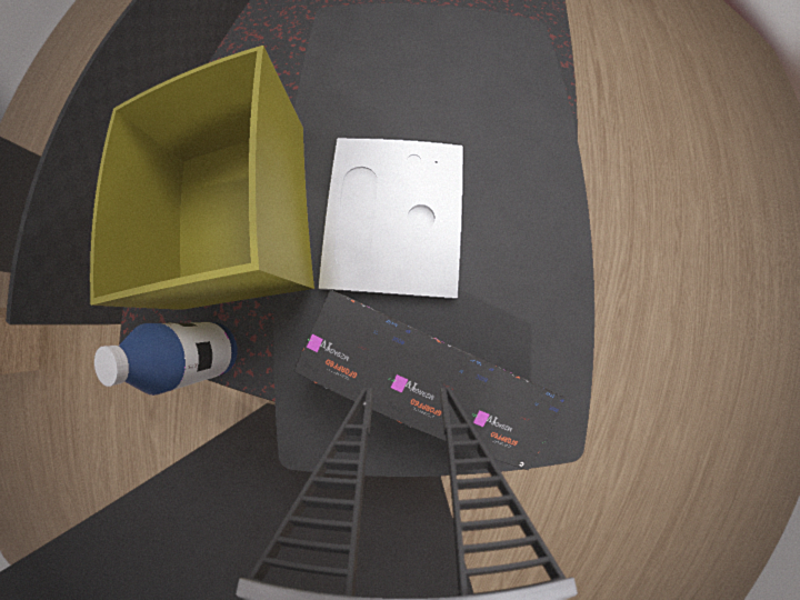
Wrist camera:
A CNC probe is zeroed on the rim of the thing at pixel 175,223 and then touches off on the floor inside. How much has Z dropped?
Approximately 14.5 cm
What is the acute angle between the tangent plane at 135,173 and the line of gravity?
Approximately 0 deg
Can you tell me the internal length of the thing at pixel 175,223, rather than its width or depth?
Approximately 19.5 cm
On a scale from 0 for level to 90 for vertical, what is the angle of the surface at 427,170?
Approximately 0 deg
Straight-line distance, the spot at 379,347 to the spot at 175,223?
Approximately 30.4 cm
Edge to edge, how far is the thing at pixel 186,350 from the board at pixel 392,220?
Approximately 12.0 cm
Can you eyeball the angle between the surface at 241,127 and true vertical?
Approximately 0 deg
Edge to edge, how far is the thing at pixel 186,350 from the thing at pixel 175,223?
Approximately 2.1 cm
